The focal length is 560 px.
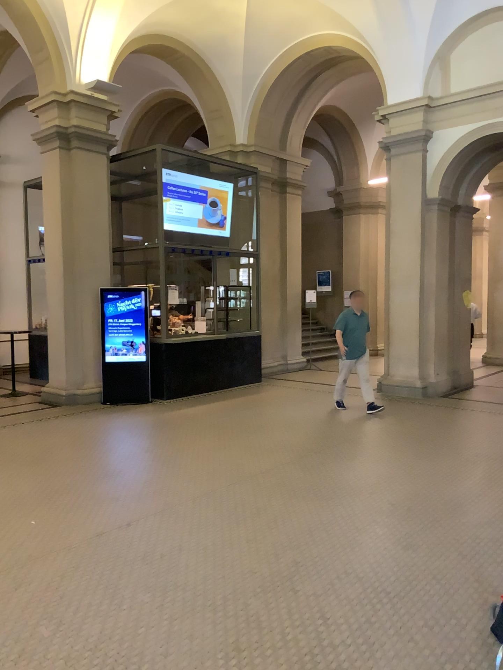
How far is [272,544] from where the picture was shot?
3631 millimetres

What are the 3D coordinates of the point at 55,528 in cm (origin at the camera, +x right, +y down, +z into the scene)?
(-137, 141, 391)

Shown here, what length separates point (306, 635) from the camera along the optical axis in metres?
2.68

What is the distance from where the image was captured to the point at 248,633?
8.84 ft

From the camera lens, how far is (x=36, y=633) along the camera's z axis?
271cm

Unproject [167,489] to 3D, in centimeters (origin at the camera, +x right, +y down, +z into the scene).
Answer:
(-69, 135, 465)

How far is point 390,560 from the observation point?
3416mm

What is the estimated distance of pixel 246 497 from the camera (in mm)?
4465

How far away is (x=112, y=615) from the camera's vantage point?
9.35 feet

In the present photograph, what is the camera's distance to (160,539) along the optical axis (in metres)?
3.72

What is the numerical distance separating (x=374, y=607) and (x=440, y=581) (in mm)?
499

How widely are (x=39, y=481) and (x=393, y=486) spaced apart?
3047 mm

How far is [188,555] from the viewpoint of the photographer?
11.4ft

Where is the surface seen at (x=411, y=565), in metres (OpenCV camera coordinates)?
(0.97, 1.43, 3.35)
